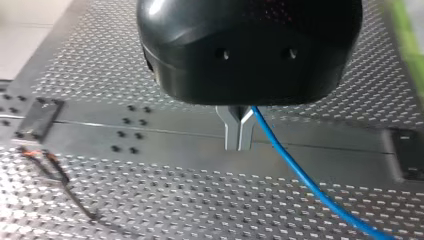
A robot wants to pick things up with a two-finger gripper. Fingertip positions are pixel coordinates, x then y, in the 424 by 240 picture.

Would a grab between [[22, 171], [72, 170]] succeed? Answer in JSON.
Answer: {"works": true}

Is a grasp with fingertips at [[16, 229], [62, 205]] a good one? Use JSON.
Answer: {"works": false, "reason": "misses"}

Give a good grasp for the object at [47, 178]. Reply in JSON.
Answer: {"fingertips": [[21, 163], [75, 173]]}

